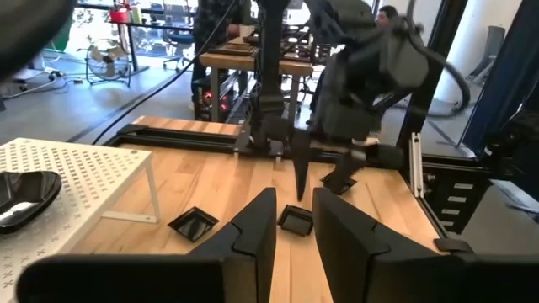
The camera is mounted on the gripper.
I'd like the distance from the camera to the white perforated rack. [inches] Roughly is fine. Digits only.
15
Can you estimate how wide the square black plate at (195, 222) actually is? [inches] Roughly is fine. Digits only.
2
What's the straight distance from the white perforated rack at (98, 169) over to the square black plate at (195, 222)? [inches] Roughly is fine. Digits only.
7
